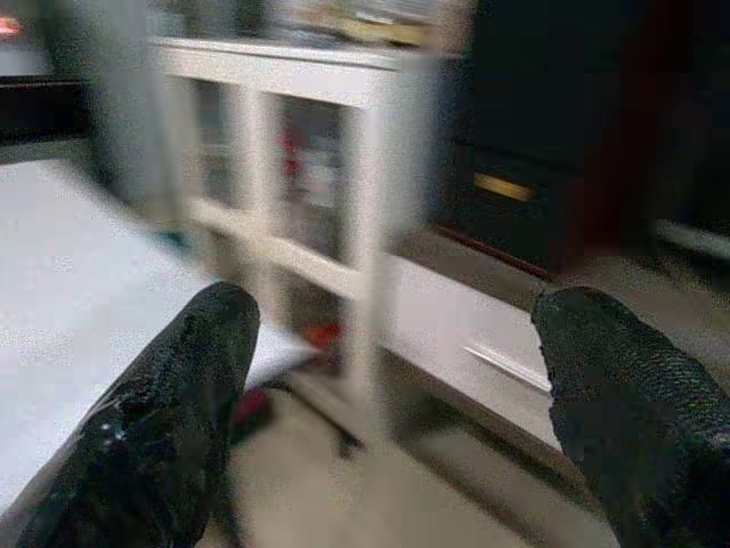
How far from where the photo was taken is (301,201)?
1001 millimetres

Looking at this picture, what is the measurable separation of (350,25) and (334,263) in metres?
0.53

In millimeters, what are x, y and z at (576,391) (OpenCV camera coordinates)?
(38, 22, 83)

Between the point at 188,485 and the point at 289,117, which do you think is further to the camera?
the point at 289,117

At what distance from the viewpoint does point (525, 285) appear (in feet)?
2.24

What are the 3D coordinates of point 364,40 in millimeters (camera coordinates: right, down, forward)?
(2, -498, 1014)

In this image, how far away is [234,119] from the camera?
1.02 metres

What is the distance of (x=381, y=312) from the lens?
883mm

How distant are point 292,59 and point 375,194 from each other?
0.29 metres

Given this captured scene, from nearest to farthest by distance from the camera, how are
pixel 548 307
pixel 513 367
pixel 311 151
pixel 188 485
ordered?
1. pixel 188 485
2. pixel 548 307
3. pixel 513 367
4. pixel 311 151

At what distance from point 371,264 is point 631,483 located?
772 millimetres

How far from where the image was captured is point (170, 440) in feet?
0.21

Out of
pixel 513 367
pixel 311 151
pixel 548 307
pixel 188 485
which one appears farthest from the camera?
pixel 311 151

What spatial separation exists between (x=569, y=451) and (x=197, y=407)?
6.6cm

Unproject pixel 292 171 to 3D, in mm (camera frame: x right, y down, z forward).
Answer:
(-149, -203, 973)

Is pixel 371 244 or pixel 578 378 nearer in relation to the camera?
pixel 578 378

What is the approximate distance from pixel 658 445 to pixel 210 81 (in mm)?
1142

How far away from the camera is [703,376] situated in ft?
0.21

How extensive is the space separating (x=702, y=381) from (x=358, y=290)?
0.82 m

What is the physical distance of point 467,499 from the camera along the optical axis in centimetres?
99.0

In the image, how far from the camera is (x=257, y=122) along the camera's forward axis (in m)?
0.94

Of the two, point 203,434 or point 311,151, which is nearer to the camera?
point 203,434

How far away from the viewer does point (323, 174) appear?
2.983 feet
